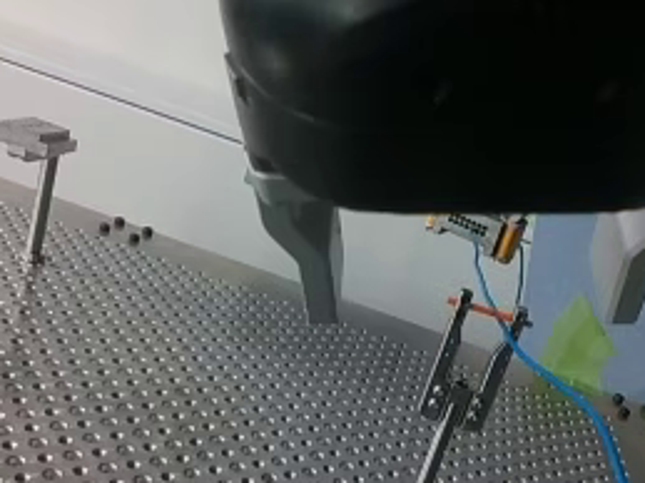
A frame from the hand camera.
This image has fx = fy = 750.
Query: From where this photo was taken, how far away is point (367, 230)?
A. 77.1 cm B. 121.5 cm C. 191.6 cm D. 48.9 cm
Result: B
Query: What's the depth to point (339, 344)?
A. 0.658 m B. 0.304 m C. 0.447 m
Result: A
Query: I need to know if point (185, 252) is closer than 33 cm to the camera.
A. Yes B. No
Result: B
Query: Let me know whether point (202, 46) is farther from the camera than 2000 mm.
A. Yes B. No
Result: B
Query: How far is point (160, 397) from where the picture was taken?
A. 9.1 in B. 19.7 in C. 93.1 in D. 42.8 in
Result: B
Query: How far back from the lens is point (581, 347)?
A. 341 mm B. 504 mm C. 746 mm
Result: C
